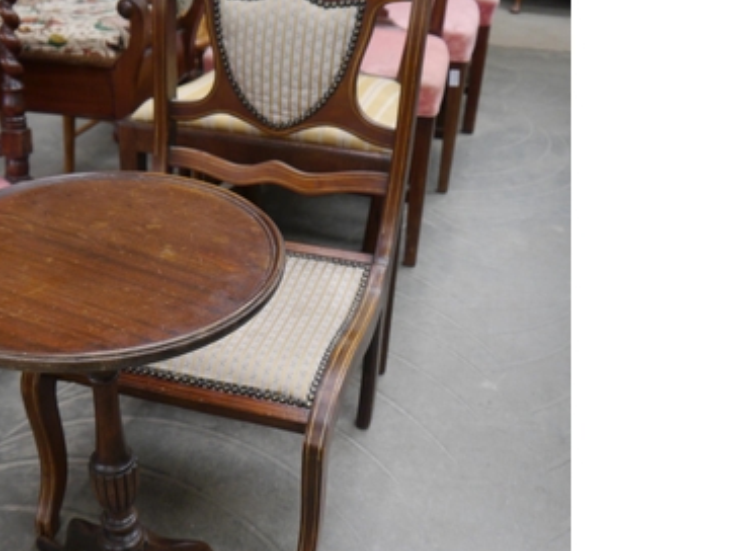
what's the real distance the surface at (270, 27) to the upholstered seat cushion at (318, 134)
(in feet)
0.9 feet

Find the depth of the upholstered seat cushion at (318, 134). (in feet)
6.4 feet

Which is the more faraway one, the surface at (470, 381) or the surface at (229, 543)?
The surface at (470, 381)

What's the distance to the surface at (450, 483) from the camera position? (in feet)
6.2 feet

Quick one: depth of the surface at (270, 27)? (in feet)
5.6 feet

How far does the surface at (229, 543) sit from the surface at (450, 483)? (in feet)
1.3 feet

